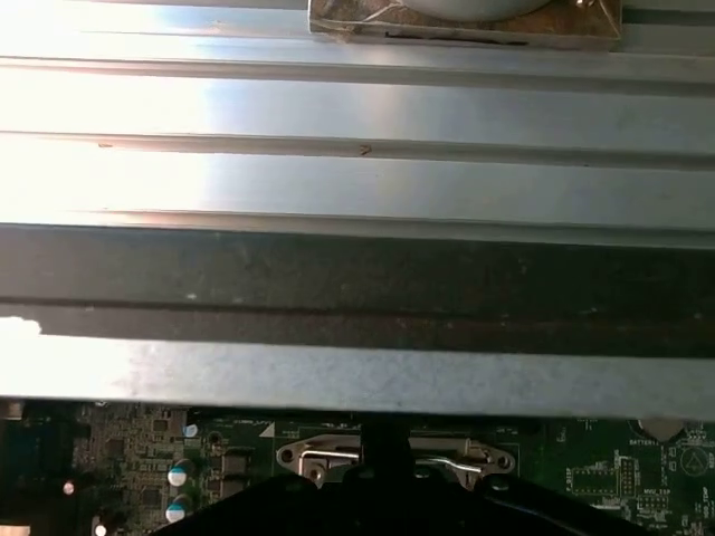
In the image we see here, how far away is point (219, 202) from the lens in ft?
0.74

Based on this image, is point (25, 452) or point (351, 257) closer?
point (351, 257)

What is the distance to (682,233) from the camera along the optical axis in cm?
22.7

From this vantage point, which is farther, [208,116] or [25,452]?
[208,116]

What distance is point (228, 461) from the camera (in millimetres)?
186

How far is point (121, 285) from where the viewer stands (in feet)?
0.15

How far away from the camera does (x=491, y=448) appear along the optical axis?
0.626 feet

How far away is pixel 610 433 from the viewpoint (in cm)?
19.4

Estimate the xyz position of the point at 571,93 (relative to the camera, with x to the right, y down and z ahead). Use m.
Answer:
(0.114, -0.094, 0.231)

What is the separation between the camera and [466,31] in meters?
0.23

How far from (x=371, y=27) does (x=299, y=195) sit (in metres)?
0.09

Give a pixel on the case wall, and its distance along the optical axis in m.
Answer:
(358,280), 0.046 m

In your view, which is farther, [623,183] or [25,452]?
[623,183]

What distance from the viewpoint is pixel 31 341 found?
0.05 meters

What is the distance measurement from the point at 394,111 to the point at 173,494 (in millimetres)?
209

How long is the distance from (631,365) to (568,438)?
17.1 cm

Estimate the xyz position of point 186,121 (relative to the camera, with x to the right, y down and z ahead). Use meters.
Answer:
(-0.087, -0.079, 0.228)

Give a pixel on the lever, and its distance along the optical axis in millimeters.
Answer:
(447, 462), 190 millimeters

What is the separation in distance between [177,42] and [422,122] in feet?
0.45
